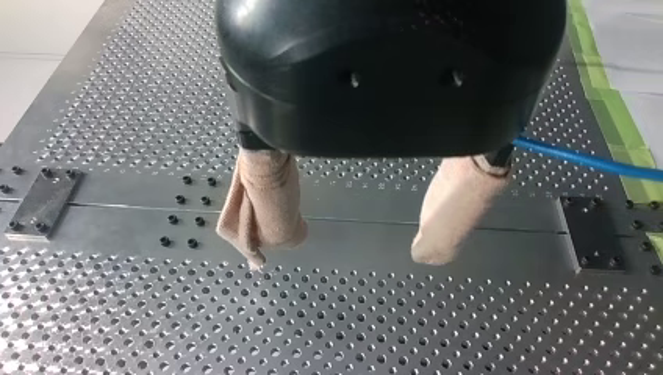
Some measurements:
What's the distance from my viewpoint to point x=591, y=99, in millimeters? 693 mm
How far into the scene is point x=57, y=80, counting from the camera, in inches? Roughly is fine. 28 in
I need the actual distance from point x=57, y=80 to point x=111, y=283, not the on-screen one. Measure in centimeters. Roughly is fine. 39 cm
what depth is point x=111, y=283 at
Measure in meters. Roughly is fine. 0.50 m
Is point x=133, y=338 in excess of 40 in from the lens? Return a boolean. false
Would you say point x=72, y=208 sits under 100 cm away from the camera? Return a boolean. true
